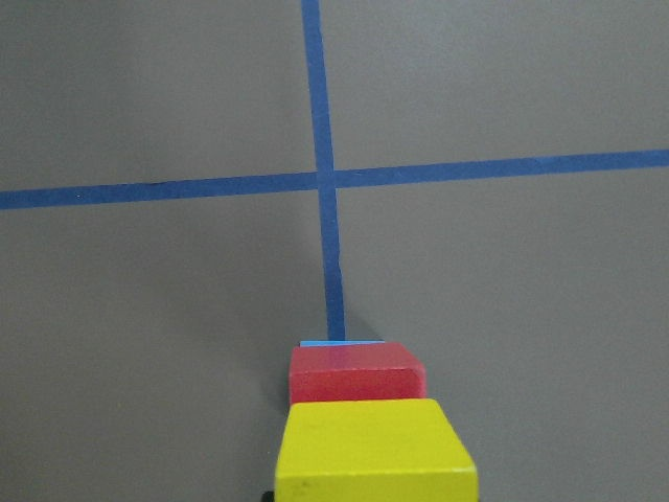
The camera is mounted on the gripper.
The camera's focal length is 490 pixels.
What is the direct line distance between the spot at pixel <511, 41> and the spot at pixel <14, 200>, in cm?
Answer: 29.3
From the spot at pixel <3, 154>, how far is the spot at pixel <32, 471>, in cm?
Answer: 17.6
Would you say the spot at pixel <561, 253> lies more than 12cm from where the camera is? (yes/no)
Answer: yes
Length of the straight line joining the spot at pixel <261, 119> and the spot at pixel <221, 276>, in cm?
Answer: 9.1
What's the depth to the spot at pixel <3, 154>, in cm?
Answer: 26.7
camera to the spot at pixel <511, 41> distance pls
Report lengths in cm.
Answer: 27.8
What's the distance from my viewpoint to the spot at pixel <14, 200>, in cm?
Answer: 26.7
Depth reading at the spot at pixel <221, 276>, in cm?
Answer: 27.2
